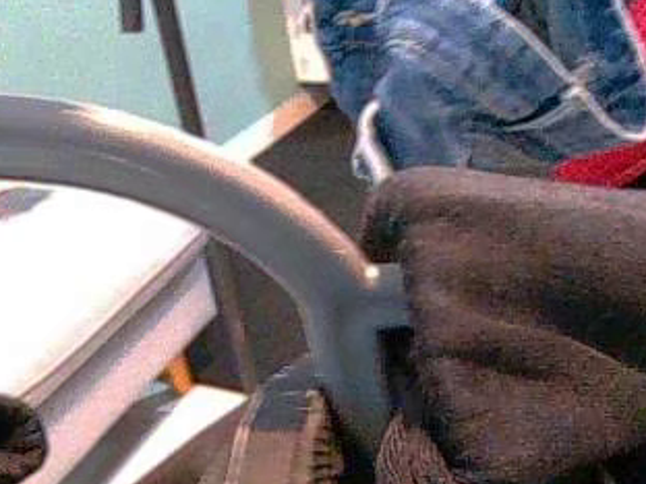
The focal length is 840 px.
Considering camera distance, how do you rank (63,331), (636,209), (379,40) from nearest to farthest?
(636,209) → (379,40) → (63,331)

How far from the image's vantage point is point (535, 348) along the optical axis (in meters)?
0.074

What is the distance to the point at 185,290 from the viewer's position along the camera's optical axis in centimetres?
115.5

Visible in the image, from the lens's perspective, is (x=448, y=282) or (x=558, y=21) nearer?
(x=448, y=282)

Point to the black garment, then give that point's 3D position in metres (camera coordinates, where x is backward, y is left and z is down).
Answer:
[613, 317], at (-0.074, -0.026, 0.007)

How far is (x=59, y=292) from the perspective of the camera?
1.011 m

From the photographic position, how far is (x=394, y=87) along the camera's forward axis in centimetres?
44.6

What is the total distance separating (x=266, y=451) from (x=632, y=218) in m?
0.039

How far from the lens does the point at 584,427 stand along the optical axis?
7.7 cm

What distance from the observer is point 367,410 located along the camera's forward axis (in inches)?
3.43

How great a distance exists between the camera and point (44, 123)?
8.4cm

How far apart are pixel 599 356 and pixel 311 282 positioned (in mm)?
31

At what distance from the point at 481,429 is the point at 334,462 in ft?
0.048

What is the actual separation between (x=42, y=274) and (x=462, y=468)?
1035mm

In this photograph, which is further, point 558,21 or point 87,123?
point 558,21

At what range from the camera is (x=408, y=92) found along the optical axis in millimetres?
444

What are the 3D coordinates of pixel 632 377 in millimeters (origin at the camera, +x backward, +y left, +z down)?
(-77, -29, 13)

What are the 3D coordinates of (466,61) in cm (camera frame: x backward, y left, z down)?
(-43.5, -7.5, -9.4)
